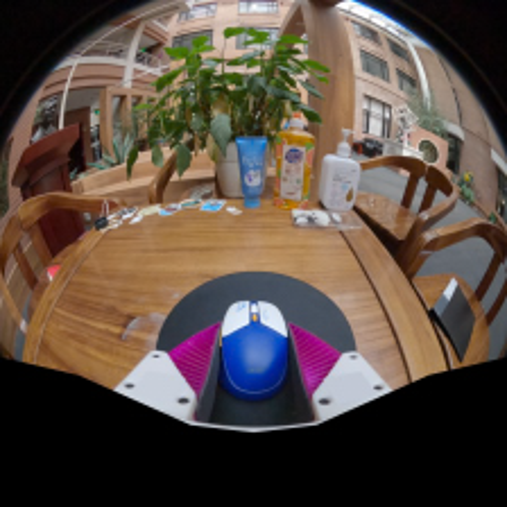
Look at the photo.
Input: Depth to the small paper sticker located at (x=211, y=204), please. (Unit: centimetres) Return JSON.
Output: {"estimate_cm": 46.1}
